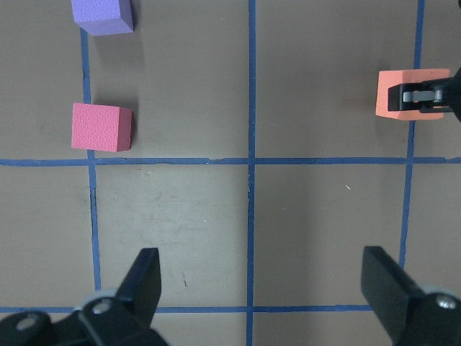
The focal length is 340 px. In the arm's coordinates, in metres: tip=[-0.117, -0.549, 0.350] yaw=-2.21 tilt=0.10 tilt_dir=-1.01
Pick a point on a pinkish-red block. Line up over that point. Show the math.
Pinkish-red block: pixel (101, 127)
Going straight down, the gripper lands at: (241, 171)
Offset right in the image ≈ -0.183 m
Offset up in the image ≈ 0.066 m
Image right, in the arm's axes = (cos(yaw), sin(yaw)) = (cos(-2.21), sin(-2.21)) = (-0.597, -0.803)
Image up, in the arm's axes = (-sin(yaw), cos(yaw)) = (0.803, -0.597)
Move = offset right · image right + offset up · image up = -0.183 · (-0.597, -0.803) + 0.066 · (0.803, -0.597) = (0.162, 0.108) m
Target = tip + move = (-0.117, -0.549) + (0.162, 0.108) = (0.045, -0.441) m
Length of the move = √(0.162² + 0.108²) = 0.195 m
Lined up already (within 0.02 m)? 0.195 ≥ 0.02, so no
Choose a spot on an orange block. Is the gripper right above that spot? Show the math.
Orange block: pixel (390, 78)
Going straight down, the gripper lands at: (241, 171)
Offset right in the image ≈ 0.176 m
Offset up in the image ≈ 0.118 m
Image right, in the arm's axes = (cos(yaw), sin(yaw)) = (cos(-2.21), sin(-2.21)) = (-0.597, -0.803)
Image up, in the arm's axes = (-sin(yaw), cos(yaw)) = (0.803, -0.597)
Move = offset right · image right + offset up · image up = 0.176 · (-0.597, -0.803) + 0.118 · (0.803, -0.597) = (-0.010, -0.212) m
Target = tip + move = (-0.117, -0.549) + (-0.010, -0.212) = (-0.127, -0.761) m
Length of the move = √((-0.010)² + (-0.212)²) = 0.212 m
Lined up (within 0.02 m)? 0.212 ≥ 0.02, so no
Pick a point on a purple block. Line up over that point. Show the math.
Purple block: pixel (101, 17)
Going straight down, the gripper lands at: (241, 171)
Offset right in the image ≈ -0.173 m
Offset up in the image ≈ 0.202 m
Image right, in the arm's axes = (cos(yaw), sin(yaw)) = (cos(-2.21), sin(-2.21)) = (-0.597, -0.803)
Image up, in the arm's axes = (-sin(yaw), cos(yaw)) = (0.803, -0.597)
Move = offset right · image right + offset up · image up = -0.173 · (-0.597, -0.803) + 0.202 · (0.803, -0.597) = (0.265, 0.018) m
Target = tip + move = (-0.117, -0.549) + (0.265, 0.018) = (0.148, -0.531) m
Length of the move = √(0.265² + 0.018²) = 0.266 m
Lined up already (within 0.02 m)? 0.266 ≥ 0.02, so no
